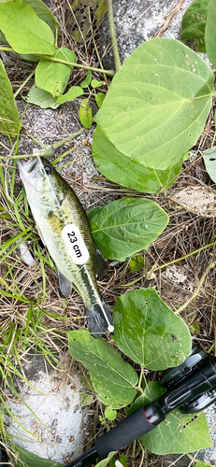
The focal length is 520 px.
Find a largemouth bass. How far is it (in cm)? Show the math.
Location: (66, 236)
Endpoints: (35, 158), (104, 330)
Apparent size = √((104 − 35)² + (330 − 158)²) = 185 px
Physical size ≈ 22.2 cm
Depth = focal length × physical size / apparent size = 520 × 22.2 / 185 = 62.4 cm
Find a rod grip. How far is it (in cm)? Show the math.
Location: (130, 429)
Endpoints: (97, 450), (161, 409)
Apparent size = √((161 − 97)² + (450 − 409)²) = 76 px
Physical size ≈ 8.9 cm
Depth = focal length × physical size / apparent size = 520 × 8.9 / 76 = 60.9 cm
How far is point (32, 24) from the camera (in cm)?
60.5
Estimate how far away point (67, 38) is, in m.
0.667
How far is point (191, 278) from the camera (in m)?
0.698
